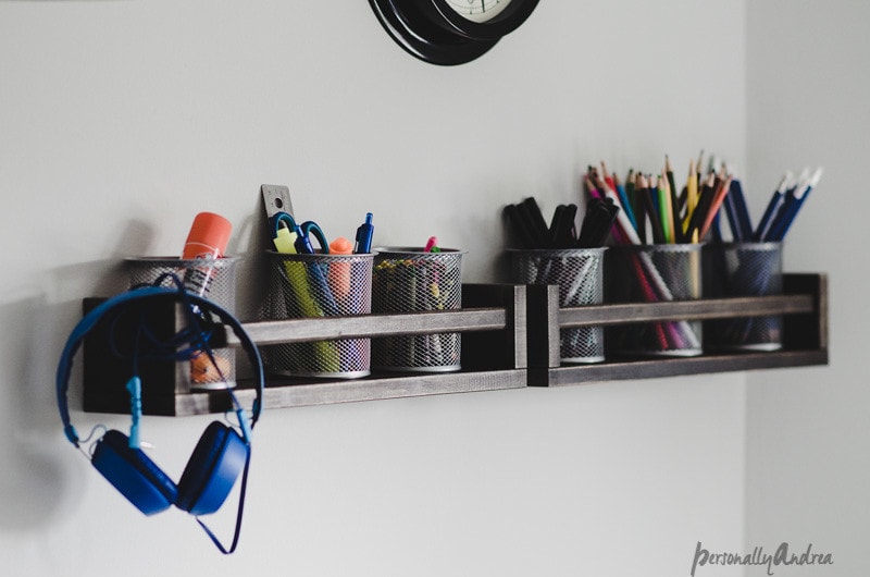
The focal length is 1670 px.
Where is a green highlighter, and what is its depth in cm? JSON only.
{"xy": [303, 292], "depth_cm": 131.7}
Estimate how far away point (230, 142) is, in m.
1.343
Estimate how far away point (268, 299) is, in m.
1.373
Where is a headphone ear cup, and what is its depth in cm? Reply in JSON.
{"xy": [212, 469], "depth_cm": 120.6}
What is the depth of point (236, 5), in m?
1.346
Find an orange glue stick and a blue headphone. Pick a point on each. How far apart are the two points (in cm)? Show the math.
Orange glue stick: at (204, 248), depth ≈ 127.2 cm
Blue headphone: at (215, 439), depth ≈ 122.0 cm
Difference in the image plane ≈ 14.1 cm
Depth difference = 127.2 − 122.0 = 5.2 cm
Straight-line distance = √(difference in the image plane² + depth difference²) = √(14.1² + 5.2²) = 15.0 cm
